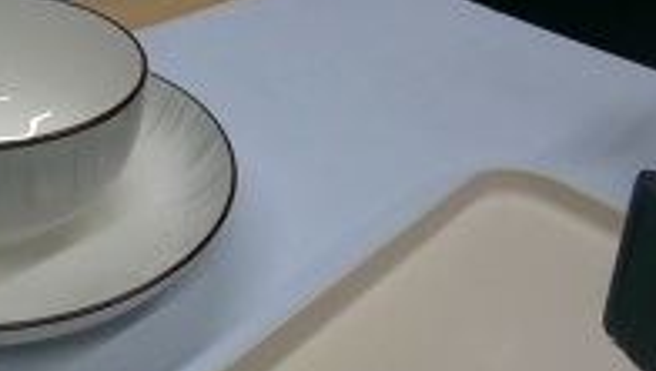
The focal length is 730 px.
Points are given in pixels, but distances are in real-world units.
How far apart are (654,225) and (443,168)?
0.29 meters

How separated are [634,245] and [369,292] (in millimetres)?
194

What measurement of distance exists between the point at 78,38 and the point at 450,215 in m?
0.17

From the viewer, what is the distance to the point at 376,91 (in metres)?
0.43

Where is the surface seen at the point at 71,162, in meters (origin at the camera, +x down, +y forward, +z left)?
(-0.007, 0.216, 0.078)

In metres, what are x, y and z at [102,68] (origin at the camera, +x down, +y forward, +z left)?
(-0.045, 0.273, 0.086)

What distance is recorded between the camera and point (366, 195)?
342 millimetres

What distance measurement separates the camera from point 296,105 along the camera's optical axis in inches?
15.79

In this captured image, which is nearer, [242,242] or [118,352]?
[118,352]

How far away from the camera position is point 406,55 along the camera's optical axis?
1.560 feet

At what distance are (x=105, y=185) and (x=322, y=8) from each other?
30.7cm

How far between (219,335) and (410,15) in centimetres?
33.9

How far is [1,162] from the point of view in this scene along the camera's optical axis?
200 mm

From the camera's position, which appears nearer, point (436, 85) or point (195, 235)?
point (195, 235)

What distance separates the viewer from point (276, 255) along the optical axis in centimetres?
29.5

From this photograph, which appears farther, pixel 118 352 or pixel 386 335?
pixel 386 335

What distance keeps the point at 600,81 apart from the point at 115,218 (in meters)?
0.34

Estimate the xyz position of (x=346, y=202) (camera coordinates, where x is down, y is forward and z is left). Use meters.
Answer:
(0.008, 0.336, -0.007)

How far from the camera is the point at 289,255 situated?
0.973 feet

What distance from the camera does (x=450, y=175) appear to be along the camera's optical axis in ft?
1.22

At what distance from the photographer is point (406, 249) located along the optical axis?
0.30 m

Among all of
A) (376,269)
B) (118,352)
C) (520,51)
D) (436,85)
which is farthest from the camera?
(520,51)

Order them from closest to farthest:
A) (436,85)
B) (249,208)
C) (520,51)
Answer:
(249,208), (436,85), (520,51)
